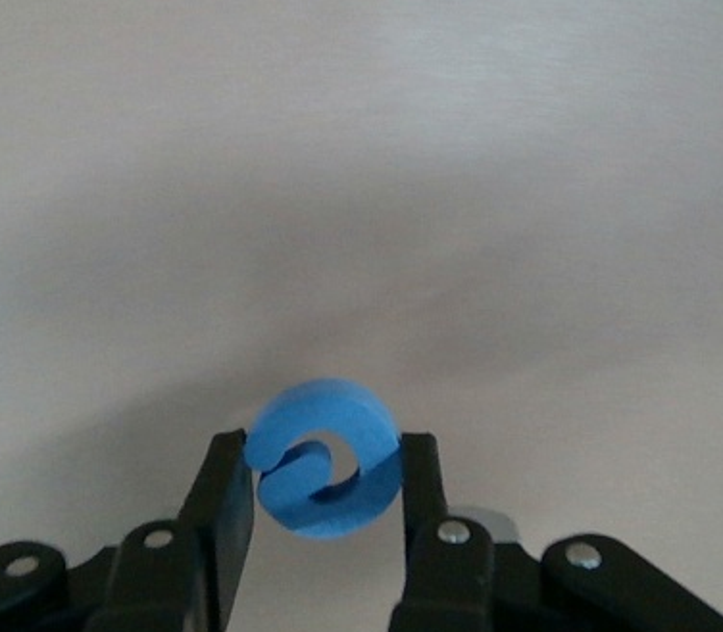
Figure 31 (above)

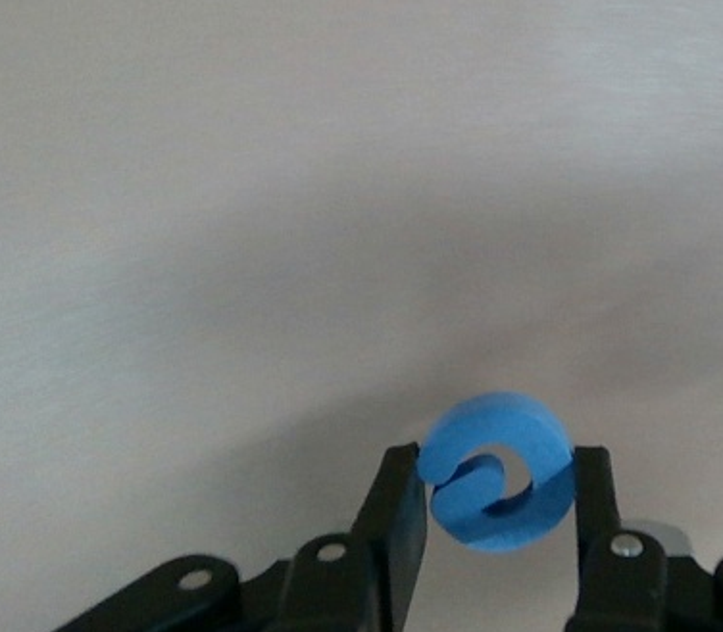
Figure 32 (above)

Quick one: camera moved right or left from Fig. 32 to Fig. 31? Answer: Right.
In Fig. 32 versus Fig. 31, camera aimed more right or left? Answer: Left.
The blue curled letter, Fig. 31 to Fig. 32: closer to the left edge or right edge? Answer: Right edge.
